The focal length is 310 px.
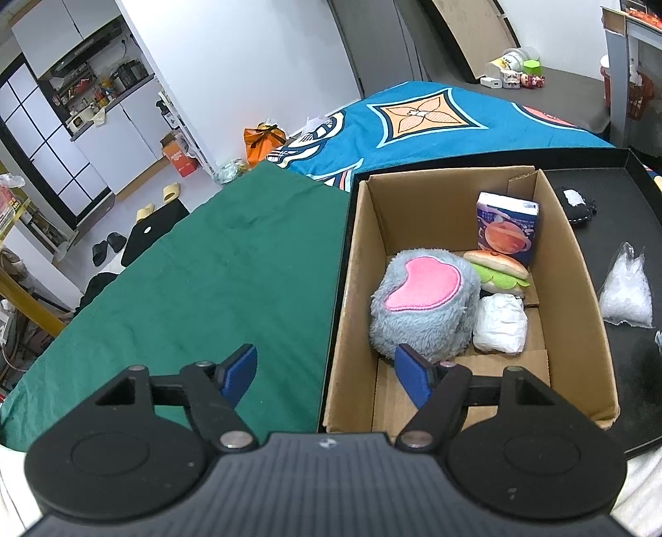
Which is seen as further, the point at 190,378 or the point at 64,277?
the point at 64,277

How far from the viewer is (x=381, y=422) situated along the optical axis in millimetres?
209

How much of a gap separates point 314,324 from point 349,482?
10.16 inches

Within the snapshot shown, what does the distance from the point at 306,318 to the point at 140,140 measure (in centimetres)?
248.3

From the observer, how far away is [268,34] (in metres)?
1.107

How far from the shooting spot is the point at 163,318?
39.0cm

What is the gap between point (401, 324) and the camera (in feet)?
0.613

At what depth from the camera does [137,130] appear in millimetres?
1902

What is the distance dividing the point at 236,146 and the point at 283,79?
417 mm

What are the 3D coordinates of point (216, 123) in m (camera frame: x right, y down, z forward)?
(-0.524, -0.724, 1.273)

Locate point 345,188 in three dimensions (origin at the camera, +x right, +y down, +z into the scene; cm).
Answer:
(2.7, -12.2, 42.3)

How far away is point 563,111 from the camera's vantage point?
0.421 m

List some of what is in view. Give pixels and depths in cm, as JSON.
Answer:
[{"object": "green cloth", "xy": [198, 281], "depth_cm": 41.0}, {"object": "box", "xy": [579, 264], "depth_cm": 13.9}]

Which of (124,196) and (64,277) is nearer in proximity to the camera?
(64,277)

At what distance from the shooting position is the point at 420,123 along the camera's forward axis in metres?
0.470

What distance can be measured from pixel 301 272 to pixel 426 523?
32.4cm

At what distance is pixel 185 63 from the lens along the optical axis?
3.340 feet

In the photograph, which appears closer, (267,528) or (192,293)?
(267,528)
